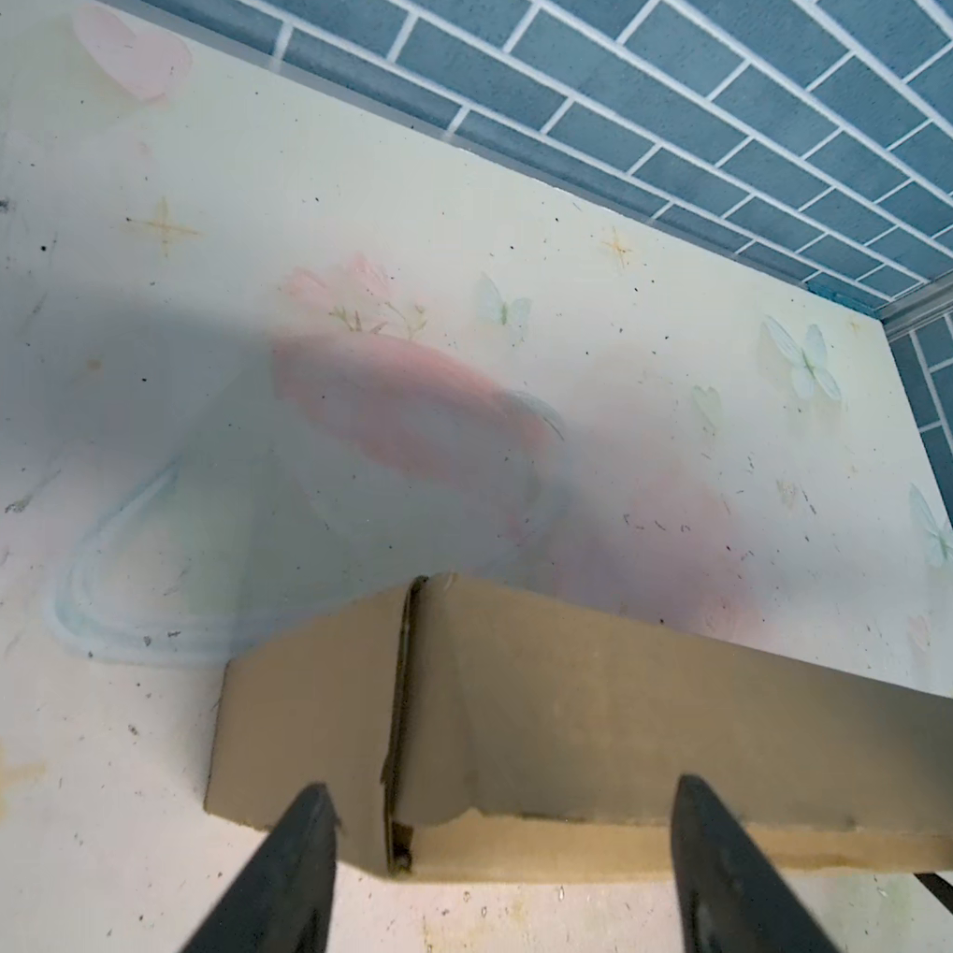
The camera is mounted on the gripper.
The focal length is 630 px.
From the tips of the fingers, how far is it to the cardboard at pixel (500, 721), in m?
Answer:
about 0.021 metres
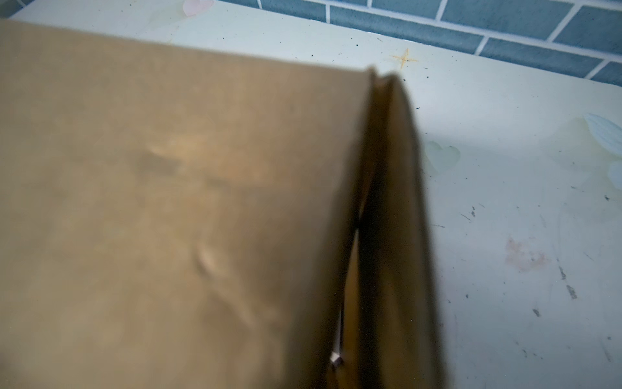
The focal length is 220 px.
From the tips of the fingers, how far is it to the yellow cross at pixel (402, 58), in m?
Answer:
about 0.304 metres
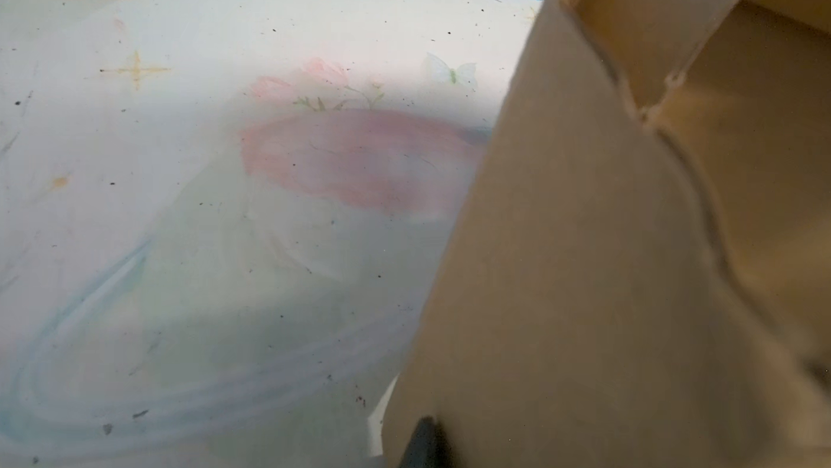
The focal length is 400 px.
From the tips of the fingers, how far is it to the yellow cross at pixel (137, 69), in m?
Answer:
about 0.263 metres
